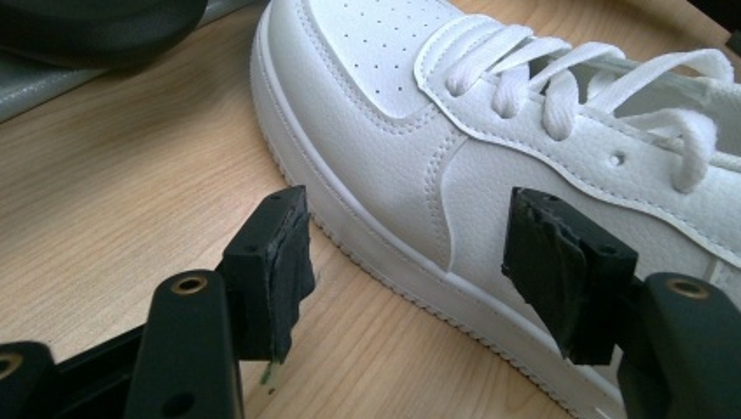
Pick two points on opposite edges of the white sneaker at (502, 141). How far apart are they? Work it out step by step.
Physical size ~ 10.8 cm
Opposite edges: (467, 330), (524, 28)
Size in pixels = sqrt((524 - 467)**2 + (330 - 28)**2) = 307 px
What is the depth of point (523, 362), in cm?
14.4
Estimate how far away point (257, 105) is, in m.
0.160
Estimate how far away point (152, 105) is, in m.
0.160
